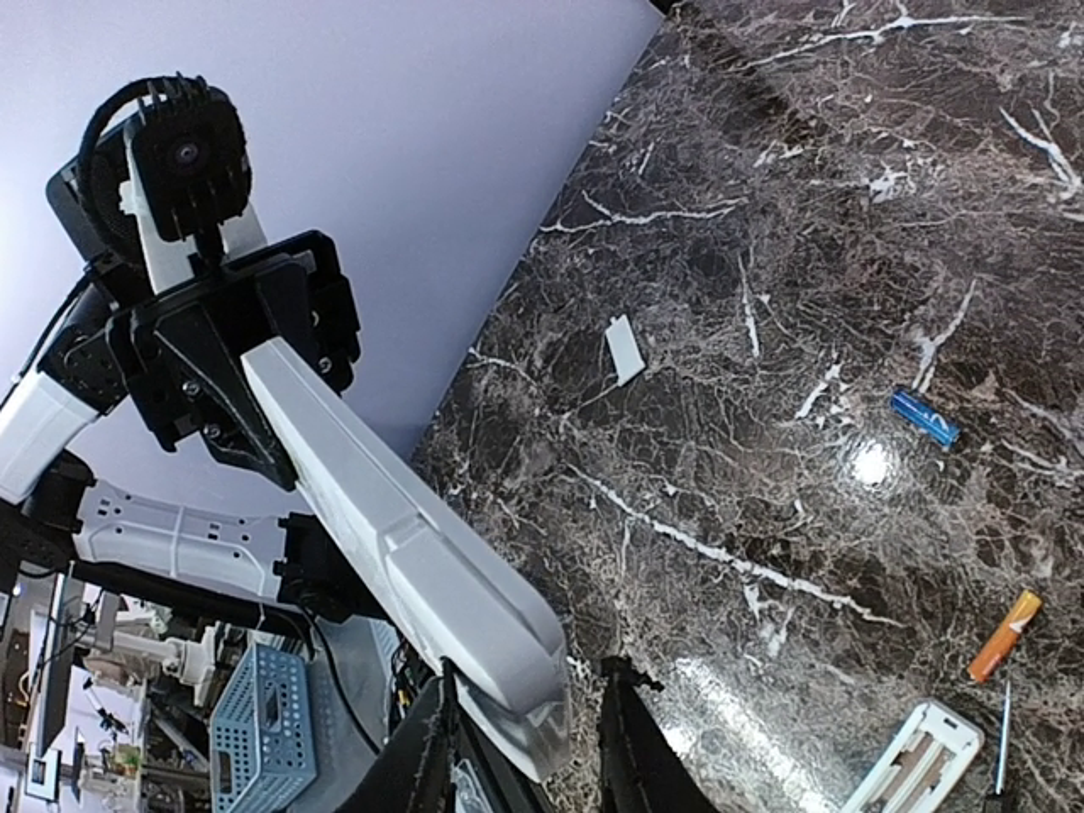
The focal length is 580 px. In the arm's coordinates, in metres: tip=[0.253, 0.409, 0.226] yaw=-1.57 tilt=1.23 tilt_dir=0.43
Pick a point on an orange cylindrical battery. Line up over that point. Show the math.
Orange cylindrical battery: pixel (1000, 644)
Where the gripper would land: (527, 702)
Offset right in the image ≈ 0.058 m
Offset up in the image ≈ 0.004 m
Image right, in the arm's axes = (cos(yaw), sin(yaw)) = (cos(-1.57), sin(-1.57)) = (0.001, -1.000)
Image up, in the arm's axes = (-sin(yaw), cos(yaw)) = (1.000, 0.001)
Move = offset right × image right + offset up × image up = 0.058 × (0.001, -1.000) + 0.004 × (1.000, 0.001) = (0.004, -0.058) m
Target = tip + move = (0.253, 0.409) + (0.004, -0.058) = (0.257, 0.351) m
Distance to move = √(0.004² + (-0.058)²) = 0.058 m
Already lined up (within 0.02 m)? 0.058 ≥ 0.02, so no
